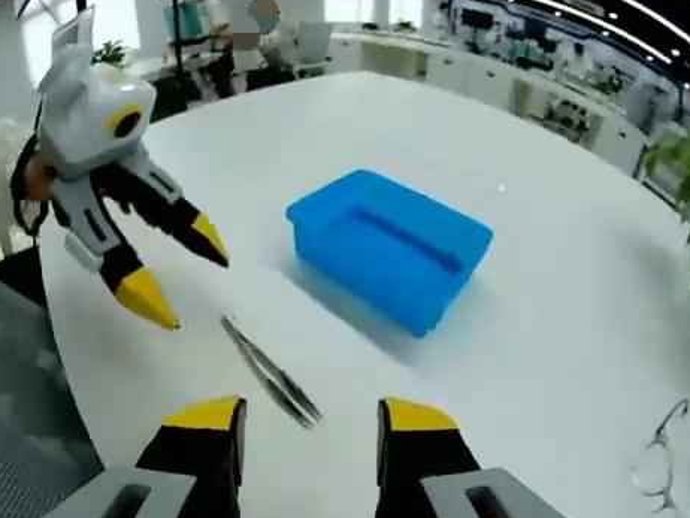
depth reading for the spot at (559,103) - 321cm
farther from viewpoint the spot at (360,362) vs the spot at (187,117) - The spot at (187,117)
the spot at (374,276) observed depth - 25cm
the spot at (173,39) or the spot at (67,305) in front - The spot at (67,305)
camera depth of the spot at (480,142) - 59cm
